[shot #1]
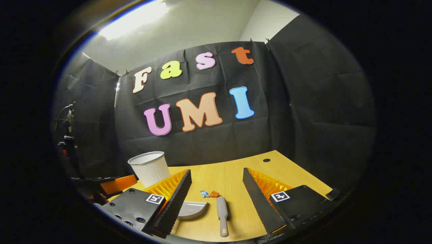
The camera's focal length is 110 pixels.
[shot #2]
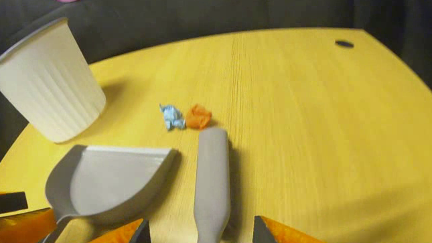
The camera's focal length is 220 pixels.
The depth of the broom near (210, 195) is 182 mm.
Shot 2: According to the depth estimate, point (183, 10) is 589 mm from the camera.
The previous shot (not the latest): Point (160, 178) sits 413 mm from the camera.
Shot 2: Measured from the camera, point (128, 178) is 267 mm away.
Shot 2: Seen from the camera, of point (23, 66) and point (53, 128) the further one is point (53, 128).
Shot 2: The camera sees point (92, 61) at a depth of 712 mm.
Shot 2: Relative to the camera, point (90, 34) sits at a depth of 636 mm.
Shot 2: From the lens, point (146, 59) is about 586 mm away.
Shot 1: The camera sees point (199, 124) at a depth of 813 mm.
